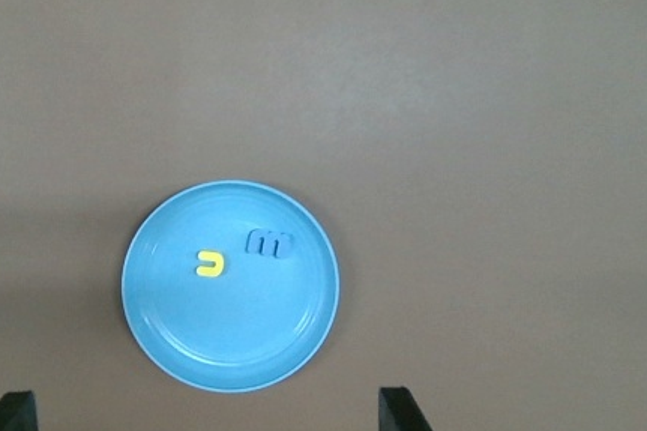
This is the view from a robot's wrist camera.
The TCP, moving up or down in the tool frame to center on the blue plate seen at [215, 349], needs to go 140 mm down.
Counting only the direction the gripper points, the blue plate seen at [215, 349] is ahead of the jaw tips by 375 mm.
